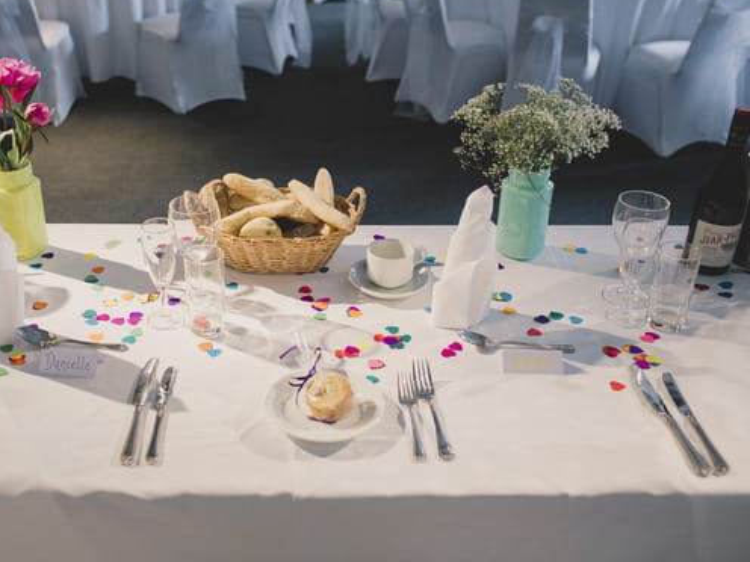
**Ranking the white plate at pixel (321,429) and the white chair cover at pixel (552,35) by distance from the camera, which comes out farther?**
the white chair cover

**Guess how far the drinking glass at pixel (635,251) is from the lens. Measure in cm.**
about 185.5 centimetres

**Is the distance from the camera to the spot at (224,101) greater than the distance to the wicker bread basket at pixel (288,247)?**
yes

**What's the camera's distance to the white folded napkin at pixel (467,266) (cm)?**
about 182.8 centimetres

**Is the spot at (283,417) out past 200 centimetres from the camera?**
no

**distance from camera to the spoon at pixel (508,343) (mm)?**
about 1790 millimetres

